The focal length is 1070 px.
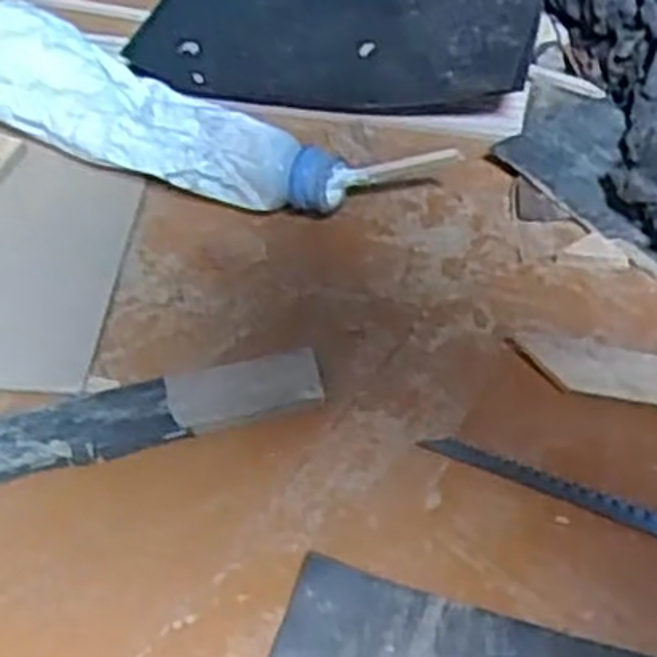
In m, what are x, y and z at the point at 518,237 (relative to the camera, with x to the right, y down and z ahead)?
(0.098, -0.047, 0.544)

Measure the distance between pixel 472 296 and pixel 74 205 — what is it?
8.53 inches

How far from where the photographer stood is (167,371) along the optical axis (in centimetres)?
50.6

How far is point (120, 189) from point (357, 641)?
11.10 inches

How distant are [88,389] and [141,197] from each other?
121mm

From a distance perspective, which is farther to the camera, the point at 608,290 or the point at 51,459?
the point at 608,290

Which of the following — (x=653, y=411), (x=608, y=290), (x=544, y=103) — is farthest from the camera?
(x=544, y=103)

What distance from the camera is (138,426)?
0.474 meters

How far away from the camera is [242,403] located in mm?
481

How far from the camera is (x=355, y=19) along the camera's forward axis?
2.115 feet

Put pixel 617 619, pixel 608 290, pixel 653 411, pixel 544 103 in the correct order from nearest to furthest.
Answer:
1. pixel 617 619
2. pixel 653 411
3. pixel 608 290
4. pixel 544 103

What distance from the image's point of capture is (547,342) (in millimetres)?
491

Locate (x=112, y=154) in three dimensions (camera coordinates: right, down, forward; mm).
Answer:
(-111, -90, 563)

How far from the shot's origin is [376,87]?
1.966ft

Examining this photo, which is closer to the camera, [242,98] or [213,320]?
[213,320]

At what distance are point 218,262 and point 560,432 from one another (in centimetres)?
19.3

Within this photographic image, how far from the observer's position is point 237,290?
0.532 m

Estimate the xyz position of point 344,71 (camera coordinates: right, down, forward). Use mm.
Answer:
(9, -147, 616)

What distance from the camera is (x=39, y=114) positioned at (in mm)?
576

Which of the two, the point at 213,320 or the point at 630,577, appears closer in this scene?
the point at 630,577

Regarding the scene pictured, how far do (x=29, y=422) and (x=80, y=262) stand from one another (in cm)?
10.5

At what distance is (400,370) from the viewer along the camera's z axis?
1.632 ft

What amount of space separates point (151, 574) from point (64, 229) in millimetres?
206
